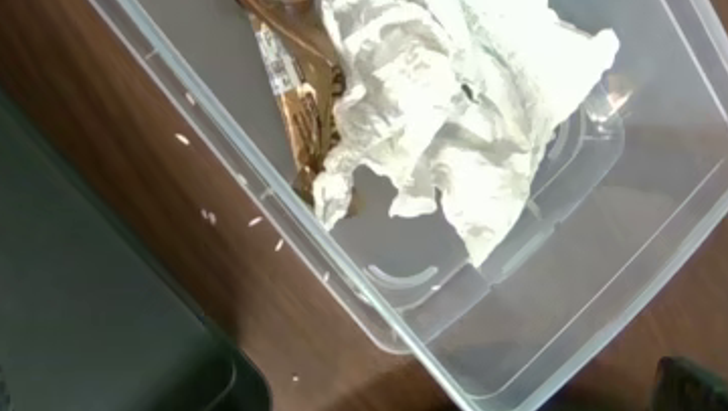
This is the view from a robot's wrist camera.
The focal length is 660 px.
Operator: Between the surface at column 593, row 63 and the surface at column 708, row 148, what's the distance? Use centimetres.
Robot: About 6.7 centimetres.
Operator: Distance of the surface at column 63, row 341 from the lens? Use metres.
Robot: About 0.300 metres.
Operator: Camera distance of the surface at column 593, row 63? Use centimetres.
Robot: About 33.1 centimetres.
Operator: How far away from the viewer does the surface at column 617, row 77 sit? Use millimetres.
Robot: About 349 millimetres.
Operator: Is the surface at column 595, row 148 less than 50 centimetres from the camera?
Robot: Yes.
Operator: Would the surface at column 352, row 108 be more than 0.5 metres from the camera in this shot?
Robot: No.
